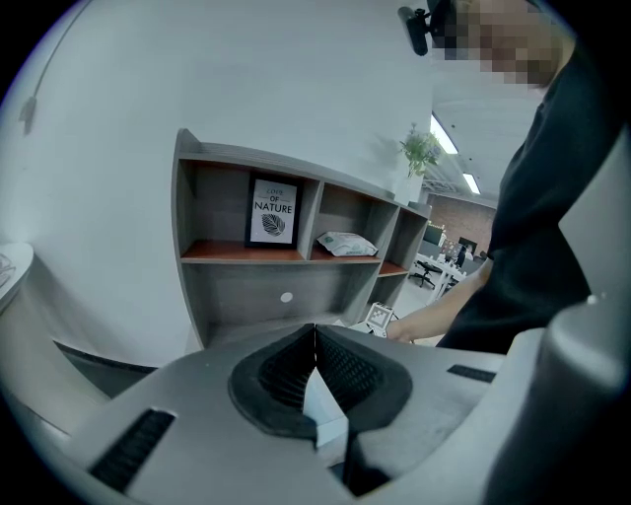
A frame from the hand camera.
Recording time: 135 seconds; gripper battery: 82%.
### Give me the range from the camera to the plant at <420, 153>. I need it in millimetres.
419

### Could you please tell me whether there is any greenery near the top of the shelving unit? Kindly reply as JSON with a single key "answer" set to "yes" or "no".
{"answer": "yes"}

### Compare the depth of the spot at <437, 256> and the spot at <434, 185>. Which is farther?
spot at <434, 185>

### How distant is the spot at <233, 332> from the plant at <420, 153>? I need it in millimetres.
966

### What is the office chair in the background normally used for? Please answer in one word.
Sitting

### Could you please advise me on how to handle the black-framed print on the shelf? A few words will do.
Hold the frame's edges gently.

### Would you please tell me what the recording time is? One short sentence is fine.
The recording time is 135 seconds.

